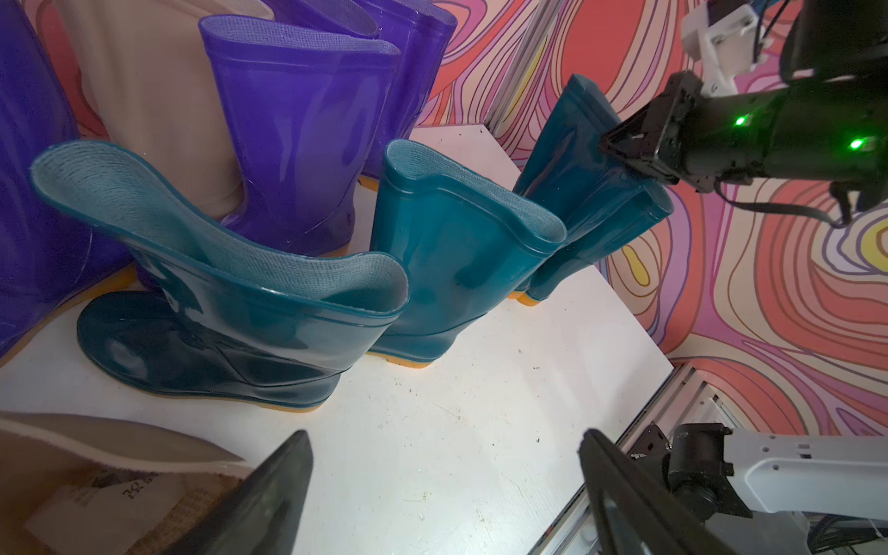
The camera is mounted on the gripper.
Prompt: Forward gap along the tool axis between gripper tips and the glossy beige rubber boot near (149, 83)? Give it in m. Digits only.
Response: 0.262

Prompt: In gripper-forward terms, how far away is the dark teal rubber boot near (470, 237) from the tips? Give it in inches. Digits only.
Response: 7.4

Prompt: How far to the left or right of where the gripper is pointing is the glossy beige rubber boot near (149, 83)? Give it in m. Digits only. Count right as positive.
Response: -0.269

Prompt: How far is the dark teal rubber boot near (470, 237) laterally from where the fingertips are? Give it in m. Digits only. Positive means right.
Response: 0.021

